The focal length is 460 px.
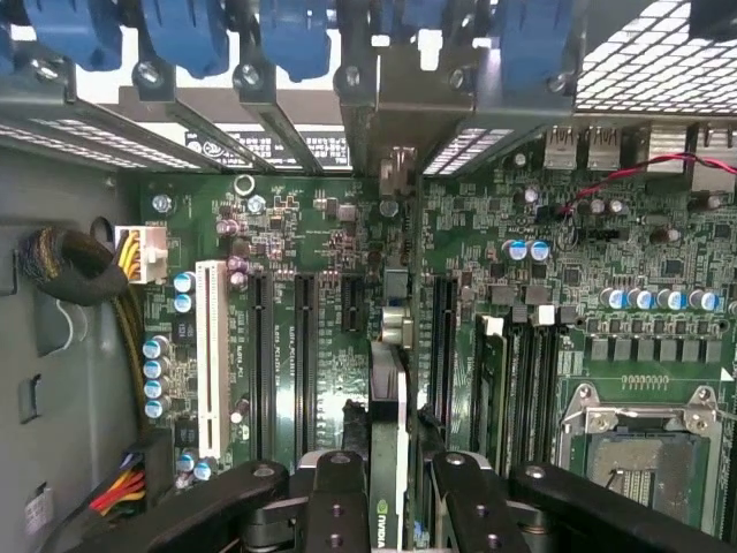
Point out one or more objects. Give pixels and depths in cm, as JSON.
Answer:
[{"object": "green motherboard", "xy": [645, 312], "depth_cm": 20.4}, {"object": "gpu", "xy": [390, 381], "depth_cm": 13.5}]

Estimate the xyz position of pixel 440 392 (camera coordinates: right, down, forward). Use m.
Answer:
(0.033, 0.050, 0.205)

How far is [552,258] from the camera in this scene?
0.202m

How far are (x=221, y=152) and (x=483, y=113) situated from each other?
9.6 centimetres

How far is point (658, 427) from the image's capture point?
0.686 feet

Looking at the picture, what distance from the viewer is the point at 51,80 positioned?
90 mm

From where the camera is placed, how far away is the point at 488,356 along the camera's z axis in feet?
0.647

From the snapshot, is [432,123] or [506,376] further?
[506,376]

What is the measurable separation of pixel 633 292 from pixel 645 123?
74 mm

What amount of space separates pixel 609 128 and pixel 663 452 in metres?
0.150

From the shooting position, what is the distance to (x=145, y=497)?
7.46 inches

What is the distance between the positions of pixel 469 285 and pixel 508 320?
0.023 meters

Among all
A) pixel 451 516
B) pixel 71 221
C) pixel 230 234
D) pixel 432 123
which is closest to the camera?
pixel 451 516

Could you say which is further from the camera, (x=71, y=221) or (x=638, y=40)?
(x=71, y=221)

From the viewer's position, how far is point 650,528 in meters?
0.079

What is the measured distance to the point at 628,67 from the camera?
0.381 ft

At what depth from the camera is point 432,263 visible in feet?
0.663

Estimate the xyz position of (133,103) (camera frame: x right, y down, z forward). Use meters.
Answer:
(-0.052, -0.039, 0.099)
